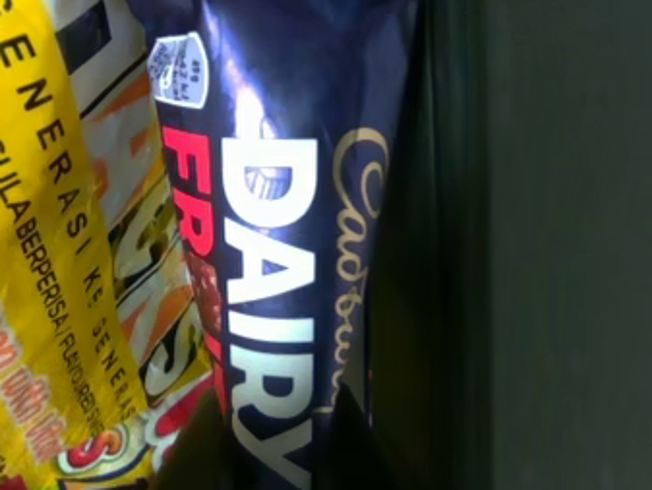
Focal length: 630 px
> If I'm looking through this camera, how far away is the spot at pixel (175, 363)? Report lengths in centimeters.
12cm
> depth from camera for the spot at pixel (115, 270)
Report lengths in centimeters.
10cm
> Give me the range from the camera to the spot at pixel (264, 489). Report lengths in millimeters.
79mm
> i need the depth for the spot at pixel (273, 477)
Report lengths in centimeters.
8cm
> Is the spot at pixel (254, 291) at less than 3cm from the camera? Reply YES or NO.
NO
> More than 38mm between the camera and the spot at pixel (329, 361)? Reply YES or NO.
YES
